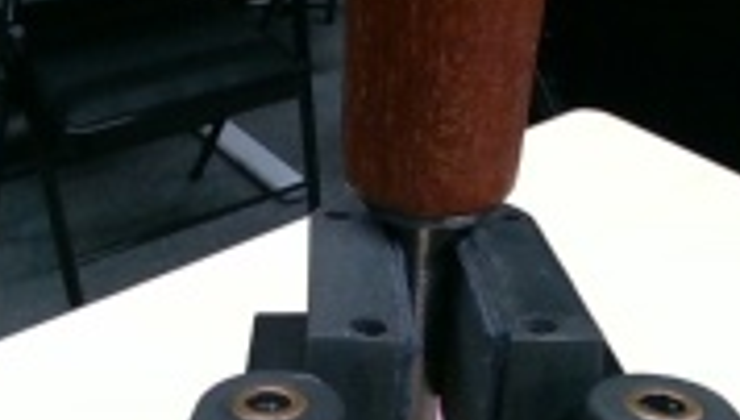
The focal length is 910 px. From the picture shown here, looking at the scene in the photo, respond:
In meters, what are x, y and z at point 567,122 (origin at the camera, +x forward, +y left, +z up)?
(0.775, -0.167, 0.073)

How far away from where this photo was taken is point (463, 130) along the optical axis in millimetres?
93

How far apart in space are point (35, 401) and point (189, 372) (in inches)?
3.18

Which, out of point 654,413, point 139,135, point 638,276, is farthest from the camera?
point 139,135

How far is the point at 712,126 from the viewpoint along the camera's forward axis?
132.1 cm

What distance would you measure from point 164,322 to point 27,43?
39.65 inches

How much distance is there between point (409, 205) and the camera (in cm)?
9.8

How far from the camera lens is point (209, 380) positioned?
1.584ft

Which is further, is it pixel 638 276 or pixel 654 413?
pixel 638 276

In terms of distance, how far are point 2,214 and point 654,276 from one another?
1.535m

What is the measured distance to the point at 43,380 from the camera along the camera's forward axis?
0.475 m

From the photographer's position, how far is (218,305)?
1.770 ft

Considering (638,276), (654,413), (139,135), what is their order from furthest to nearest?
(139,135)
(638,276)
(654,413)

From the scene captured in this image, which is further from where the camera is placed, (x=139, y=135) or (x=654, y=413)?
(x=139, y=135)

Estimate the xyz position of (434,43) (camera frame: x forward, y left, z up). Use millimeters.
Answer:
(90, -6, 16)

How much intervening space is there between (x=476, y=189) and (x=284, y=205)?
5.859 ft

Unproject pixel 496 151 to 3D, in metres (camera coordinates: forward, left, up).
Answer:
(0.096, -0.013, 0.006)

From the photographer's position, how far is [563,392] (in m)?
0.081

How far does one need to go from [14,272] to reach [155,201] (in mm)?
323

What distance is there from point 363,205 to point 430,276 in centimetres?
1.1

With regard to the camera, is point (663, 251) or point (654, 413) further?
point (663, 251)

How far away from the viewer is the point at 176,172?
1963 millimetres

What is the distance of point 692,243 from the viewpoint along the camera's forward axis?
24.82 inches
